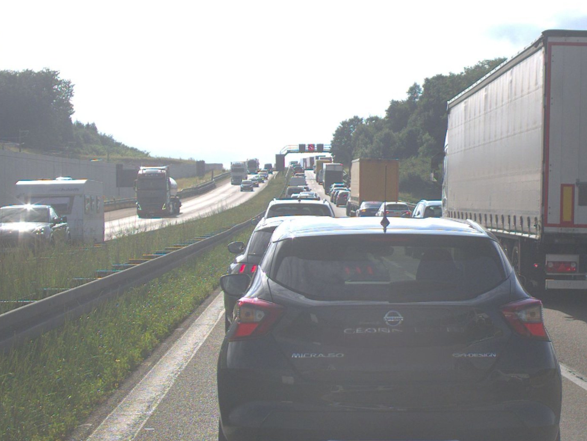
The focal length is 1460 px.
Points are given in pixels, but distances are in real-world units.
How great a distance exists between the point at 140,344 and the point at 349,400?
26.8 ft

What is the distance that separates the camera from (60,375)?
10184 mm

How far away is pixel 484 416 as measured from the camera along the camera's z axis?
6984 millimetres

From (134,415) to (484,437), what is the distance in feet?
14.3

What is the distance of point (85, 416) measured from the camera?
1046 centimetres

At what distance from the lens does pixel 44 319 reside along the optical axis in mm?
11642

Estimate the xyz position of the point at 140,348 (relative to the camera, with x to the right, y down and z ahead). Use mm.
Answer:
(-1490, 1242, 14314)

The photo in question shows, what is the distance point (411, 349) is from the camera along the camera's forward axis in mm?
7109

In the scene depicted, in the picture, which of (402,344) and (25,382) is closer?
(402,344)

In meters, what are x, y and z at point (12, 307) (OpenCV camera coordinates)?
(-2.13, 0.66, 11.13)

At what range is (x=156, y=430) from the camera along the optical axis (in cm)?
1007

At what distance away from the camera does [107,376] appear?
41.4 feet

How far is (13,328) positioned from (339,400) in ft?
13.5

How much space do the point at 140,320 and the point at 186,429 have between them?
17.6 feet

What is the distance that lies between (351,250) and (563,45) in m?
14.2

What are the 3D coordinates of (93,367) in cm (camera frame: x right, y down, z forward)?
(-164, 119, 1202)

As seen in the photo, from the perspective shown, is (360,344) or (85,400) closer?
(360,344)

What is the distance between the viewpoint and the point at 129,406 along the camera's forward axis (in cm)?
1122

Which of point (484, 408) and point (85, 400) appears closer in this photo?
point (484, 408)

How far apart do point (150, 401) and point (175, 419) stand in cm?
103

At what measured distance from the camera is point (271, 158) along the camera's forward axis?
23.7ft

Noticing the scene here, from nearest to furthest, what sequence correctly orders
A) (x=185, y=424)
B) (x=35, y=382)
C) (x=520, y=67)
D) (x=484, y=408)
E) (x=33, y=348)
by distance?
(x=484, y=408) < (x=35, y=382) < (x=185, y=424) < (x=33, y=348) < (x=520, y=67)

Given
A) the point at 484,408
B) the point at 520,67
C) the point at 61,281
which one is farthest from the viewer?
the point at 520,67
